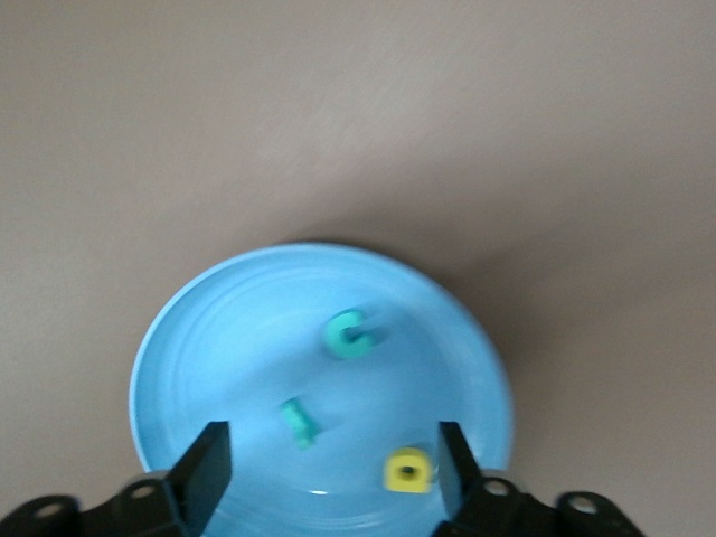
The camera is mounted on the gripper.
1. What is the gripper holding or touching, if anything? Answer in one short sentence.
The gripper doesn't appear to be holding anything.
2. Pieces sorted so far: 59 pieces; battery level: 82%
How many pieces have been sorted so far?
59 pieces
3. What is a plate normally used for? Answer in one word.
Serving
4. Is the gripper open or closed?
It is open
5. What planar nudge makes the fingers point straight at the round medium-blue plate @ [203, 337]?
left by 76 mm and up by 21 mm
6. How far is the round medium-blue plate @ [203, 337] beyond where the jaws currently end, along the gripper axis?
73 mm
